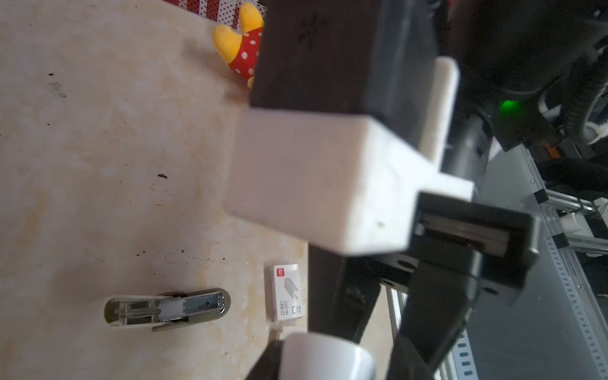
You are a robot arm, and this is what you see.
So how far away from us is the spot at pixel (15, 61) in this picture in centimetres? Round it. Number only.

33

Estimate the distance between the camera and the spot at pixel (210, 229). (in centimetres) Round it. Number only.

32

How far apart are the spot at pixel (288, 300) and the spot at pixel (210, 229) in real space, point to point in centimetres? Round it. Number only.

11

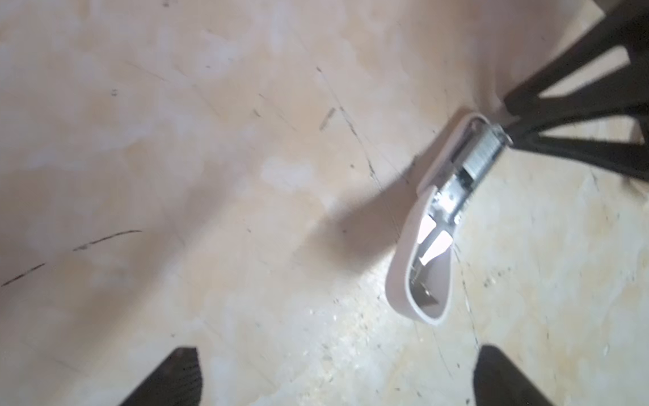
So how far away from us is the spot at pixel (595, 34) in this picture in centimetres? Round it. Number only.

17

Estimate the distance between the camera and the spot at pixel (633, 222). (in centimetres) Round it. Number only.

26

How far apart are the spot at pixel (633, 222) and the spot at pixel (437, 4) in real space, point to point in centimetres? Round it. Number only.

20

